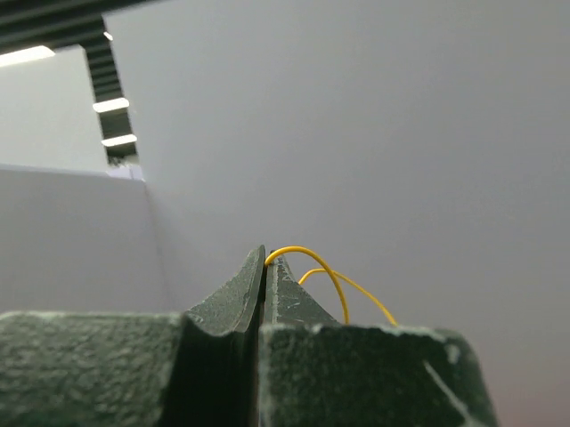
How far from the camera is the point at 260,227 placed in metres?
0.69

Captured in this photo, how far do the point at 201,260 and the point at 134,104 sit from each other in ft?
1.11

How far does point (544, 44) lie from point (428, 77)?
0.639 ft

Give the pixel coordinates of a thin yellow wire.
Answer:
(294,248)

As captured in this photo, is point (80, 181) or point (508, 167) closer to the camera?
point (80, 181)

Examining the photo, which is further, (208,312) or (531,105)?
(531,105)

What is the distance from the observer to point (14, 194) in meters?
0.44

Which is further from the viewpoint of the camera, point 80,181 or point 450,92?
point 450,92

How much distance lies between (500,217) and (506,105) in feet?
0.66

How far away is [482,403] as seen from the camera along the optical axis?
0.098 ft

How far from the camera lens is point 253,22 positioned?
0.64m

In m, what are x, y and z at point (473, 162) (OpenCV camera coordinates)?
(0.348, -0.098, 0.635)

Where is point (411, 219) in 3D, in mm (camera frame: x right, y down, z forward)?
(240, 7, 658)

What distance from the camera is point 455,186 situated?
0.64 meters

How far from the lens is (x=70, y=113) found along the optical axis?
679 millimetres

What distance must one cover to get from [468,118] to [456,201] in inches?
5.95

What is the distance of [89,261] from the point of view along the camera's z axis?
529 mm

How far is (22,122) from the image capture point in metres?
0.69
